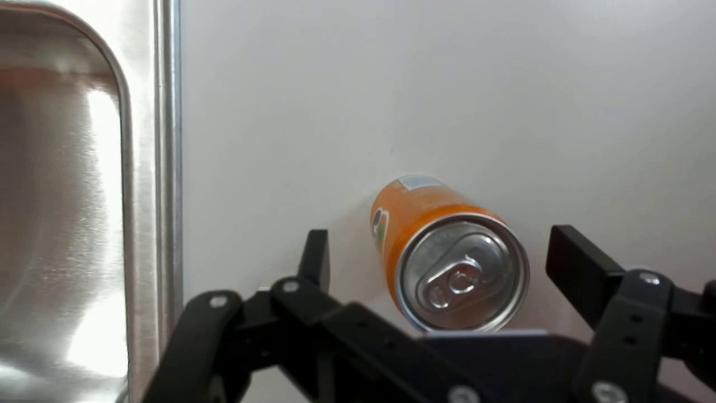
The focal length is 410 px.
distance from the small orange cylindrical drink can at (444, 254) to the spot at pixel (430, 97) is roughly 0.125 m
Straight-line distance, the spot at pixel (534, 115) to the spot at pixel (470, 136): 0.041 m.
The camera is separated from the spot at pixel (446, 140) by 0.252 m.
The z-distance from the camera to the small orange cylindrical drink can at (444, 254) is 0.154 m.
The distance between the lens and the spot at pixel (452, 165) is 0.255 m.
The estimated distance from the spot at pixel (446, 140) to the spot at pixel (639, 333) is 0.178 m.
